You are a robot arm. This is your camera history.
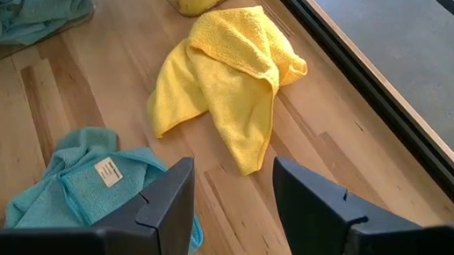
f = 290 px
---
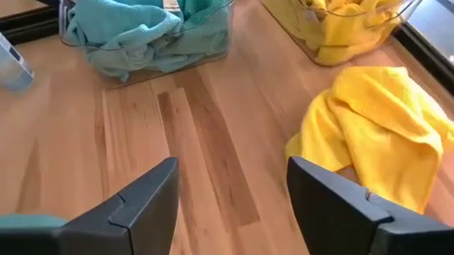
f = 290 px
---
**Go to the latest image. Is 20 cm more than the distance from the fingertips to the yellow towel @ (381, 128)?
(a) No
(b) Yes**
a

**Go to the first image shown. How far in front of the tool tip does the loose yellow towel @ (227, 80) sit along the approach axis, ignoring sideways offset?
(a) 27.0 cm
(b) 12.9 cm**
a

